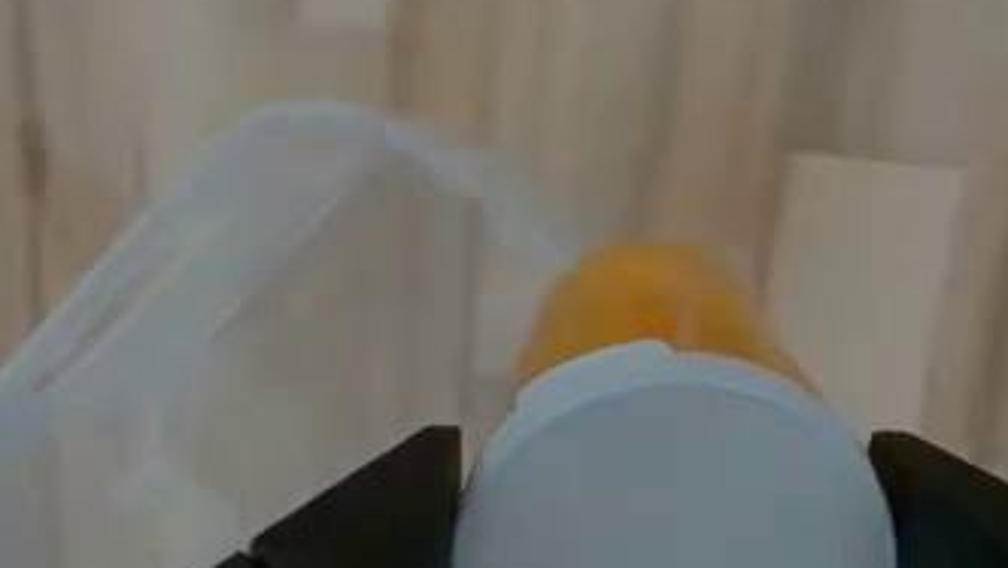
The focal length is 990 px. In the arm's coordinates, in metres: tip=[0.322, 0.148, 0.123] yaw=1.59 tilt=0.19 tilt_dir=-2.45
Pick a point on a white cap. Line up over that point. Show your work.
White cap: at (678, 545)
Spot straight below the gripper: (678, 489)
Error right in the picture ≈ 0.000 m
Error up in the picture ≈ 0.001 m
Picture right, in the arm's axes = (cos(yaw), sin(yaw)) = (cos(1.59), sin(1.59)) = (-0.019, 1.000)
Picture up, in the arm's axes = (-sin(yaw), cos(yaw)) = (-1.000, -0.019)
Move = error right * picture right + error up * picture up = 0.000 * (-0.019, 1.000) + 0.001 * (-1.000, -0.019) = (-0.001, 0.000) m
Goal = tip + move = (0.322, 0.148) + (-0.001, 0.000) = (0.321, 0.148) m
Distance to move = sqrt((-0.001)^2 + 0.000^2) = 0.001 m
Lined up before the move (within 0.02 m)? 0.001 < 0.02, so yes
